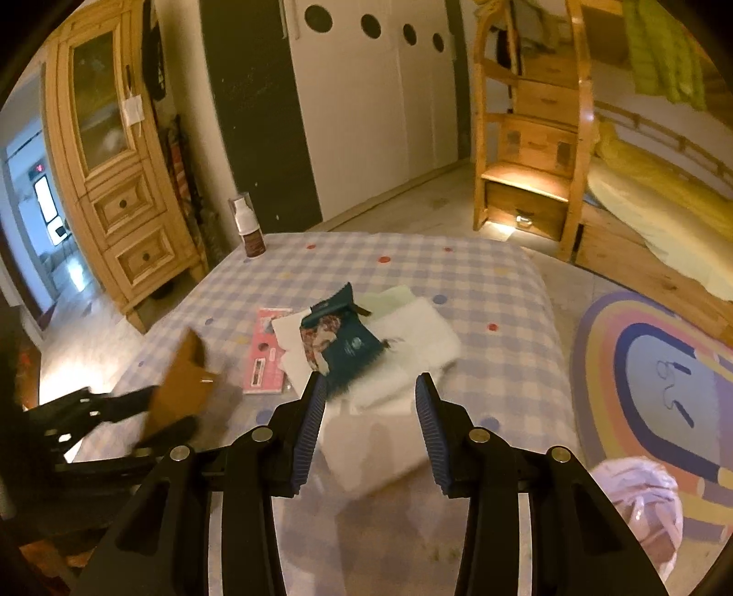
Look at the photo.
**Question:** camera to pixel (367,401) distance pls
A rough figure will do.
**Answer:** 0.17 m

**Question:** So how far away from us is pixel (497,301) in this picture? A rough figure will do.
**Answer:** 0.26 m

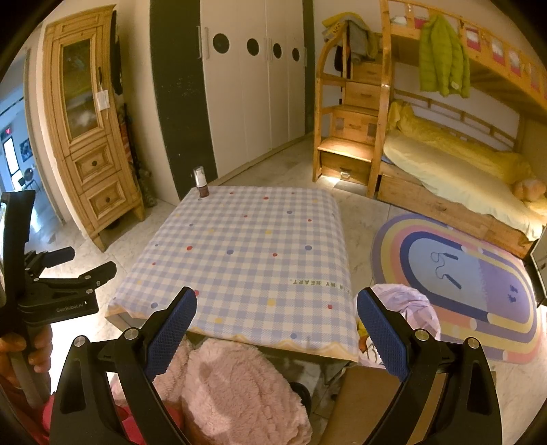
**Question:** camera to pixel (266,55) distance pls
A rough figure will do.
**Answer:** 1.38 m

**Question:** So how far away from us is pixel (195,244) in this picture? A rough figure will do.
**Answer:** 0.45 m

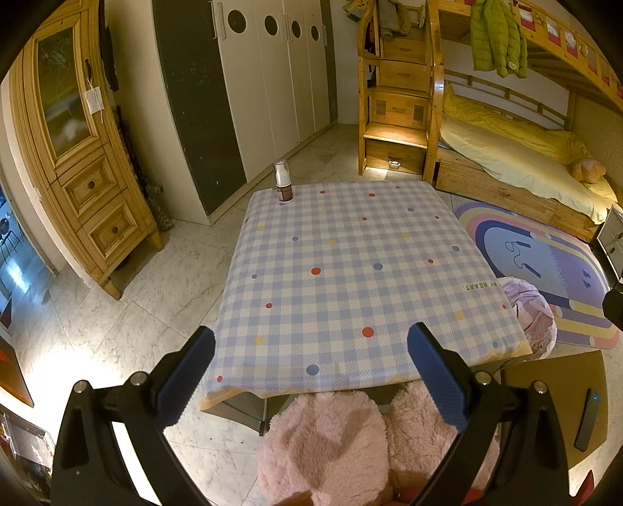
**Question:** camera to pixel (179,394) distance pls
A rough figure will do.
**Answer:** 0.07 m

**Question:** So how far away from us is pixel (442,137) in this picture? A rough figure will do.
**Answer:** 1.08 m

